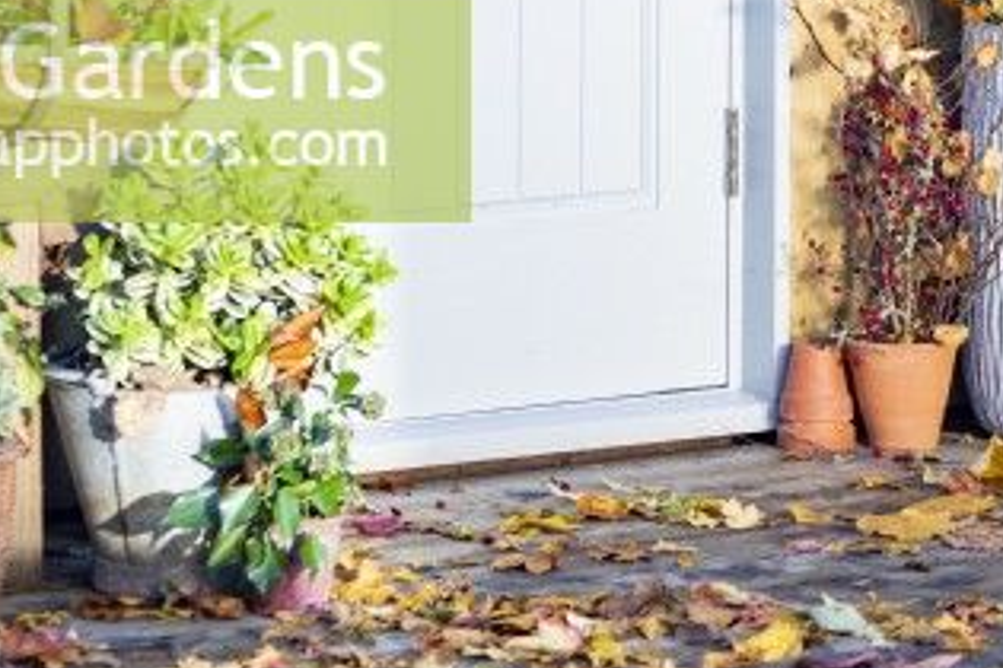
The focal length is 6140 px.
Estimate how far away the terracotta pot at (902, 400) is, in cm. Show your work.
Edge pixels: (902, 342), (902, 459)
Actual size ~ 16.1 cm
Size in the image = 459 - 342 = 117 px
Distance = focal length * actual size / size in the image = 6140 * 16.1 / 117 = 844.9 cm
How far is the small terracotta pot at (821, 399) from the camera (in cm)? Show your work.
Edge pixels: (810, 340), (810, 458)
Actual size ~ 16.4 cm
Size in the image = 458 - 340 = 118 px
Distance = focal length * actual size / size in the image = 6140 * 16.4 / 118 = 853.4 cm
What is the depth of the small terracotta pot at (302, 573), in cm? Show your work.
Edge pixels: (340, 519), (278, 617)
Actual size ~ 13.7 cm
Size in the image = sqrt((340 - 278)**2 + (617 - 519)**2) = 116 px
Distance = focal length * actual size / size in the image = 6140 * 13.7 / 116 = 725.2 cm
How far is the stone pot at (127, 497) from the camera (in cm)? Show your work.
Edge pixels: (139, 389), (139, 597)
Actual size ~ 24.8 cm
Size in the image = 597 - 389 = 208 px
Distance = focal length * actual size / size in the image = 6140 * 24.8 / 208 = 732.1 cm
